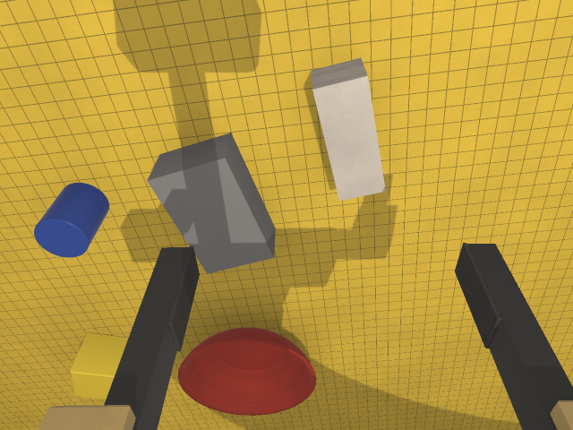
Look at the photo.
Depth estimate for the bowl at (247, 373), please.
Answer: The camera is 426 millimetres from the bowl at (247, 373).
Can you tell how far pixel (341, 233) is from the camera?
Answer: Maybe 320 millimetres.
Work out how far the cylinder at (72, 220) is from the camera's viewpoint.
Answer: Estimated at 267 millimetres.
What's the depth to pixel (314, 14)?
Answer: 226 millimetres, roughly.
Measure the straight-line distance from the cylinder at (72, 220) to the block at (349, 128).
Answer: Around 177 millimetres.
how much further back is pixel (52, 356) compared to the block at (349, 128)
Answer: Around 185 millimetres deeper.
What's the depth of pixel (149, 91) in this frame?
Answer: The depth is 254 millimetres.
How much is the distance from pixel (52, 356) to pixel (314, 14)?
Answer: Around 393 millimetres, point to point.
